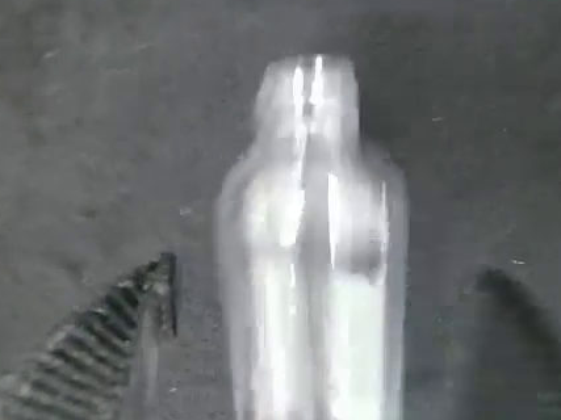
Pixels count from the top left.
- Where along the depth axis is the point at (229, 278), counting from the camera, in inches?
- Estimated at 6.8 in.
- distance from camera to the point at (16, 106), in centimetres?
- I'd say 15.4 cm.
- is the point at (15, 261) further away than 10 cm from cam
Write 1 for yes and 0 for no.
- 1
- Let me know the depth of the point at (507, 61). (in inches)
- The camera is 5.9 in from the point at (507, 61).
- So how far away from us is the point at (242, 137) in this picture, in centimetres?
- Roughly 15.7 cm from the viewpoint.
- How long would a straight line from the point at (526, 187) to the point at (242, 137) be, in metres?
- The distance is about 0.076 m.
